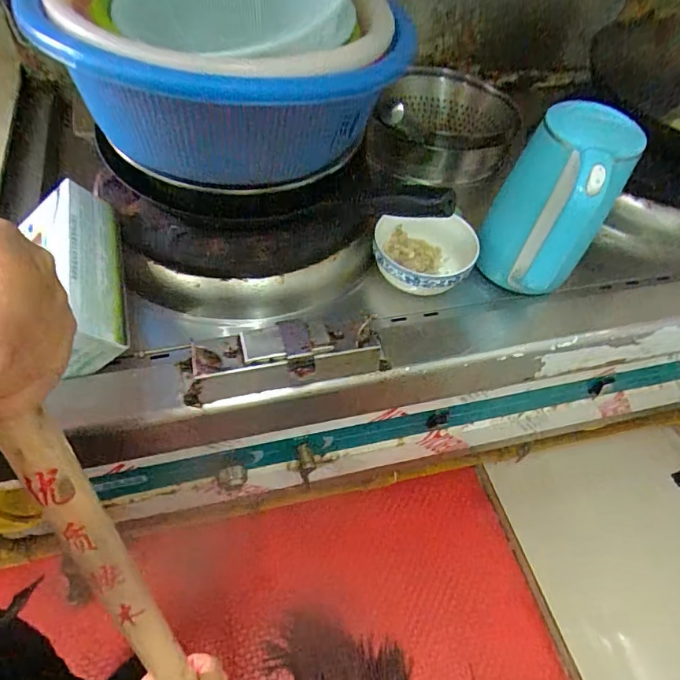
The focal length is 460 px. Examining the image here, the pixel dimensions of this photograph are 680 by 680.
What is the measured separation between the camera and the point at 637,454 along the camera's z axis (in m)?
1.386

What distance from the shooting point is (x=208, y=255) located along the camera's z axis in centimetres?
61.5

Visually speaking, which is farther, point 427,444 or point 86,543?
point 427,444

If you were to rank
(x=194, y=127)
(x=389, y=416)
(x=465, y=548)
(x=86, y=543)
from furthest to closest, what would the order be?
(x=465, y=548)
(x=389, y=416)
(x=194, y=127)
(x=86, y=543)

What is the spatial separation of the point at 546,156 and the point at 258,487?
0.665m

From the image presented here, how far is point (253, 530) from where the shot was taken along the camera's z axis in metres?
1.172

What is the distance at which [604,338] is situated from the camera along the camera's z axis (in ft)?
2.117

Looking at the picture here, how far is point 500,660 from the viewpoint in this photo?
43.28 inches

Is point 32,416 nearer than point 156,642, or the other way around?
point 32,416

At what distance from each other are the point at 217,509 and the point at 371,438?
542 mm

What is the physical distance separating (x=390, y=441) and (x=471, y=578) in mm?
651

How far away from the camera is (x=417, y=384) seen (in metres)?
0.609

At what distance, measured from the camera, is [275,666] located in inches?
40.44

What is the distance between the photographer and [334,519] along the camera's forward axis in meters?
1.218

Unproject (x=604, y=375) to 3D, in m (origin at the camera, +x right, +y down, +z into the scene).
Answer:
(0.440, 0.059, 0.793)

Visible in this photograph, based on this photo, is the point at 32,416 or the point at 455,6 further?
the point at 455,6

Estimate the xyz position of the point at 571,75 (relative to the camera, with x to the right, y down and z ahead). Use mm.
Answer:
(515, -590, 1062)

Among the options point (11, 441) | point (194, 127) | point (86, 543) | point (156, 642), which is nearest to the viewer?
point (11, 441)

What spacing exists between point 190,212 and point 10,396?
0.401 m

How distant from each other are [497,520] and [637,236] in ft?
2.685

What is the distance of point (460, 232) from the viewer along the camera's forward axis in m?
0.719

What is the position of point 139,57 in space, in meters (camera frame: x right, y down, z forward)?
(-0.168, -0.238, 0.386)

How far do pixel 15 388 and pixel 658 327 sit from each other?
29.29 inches
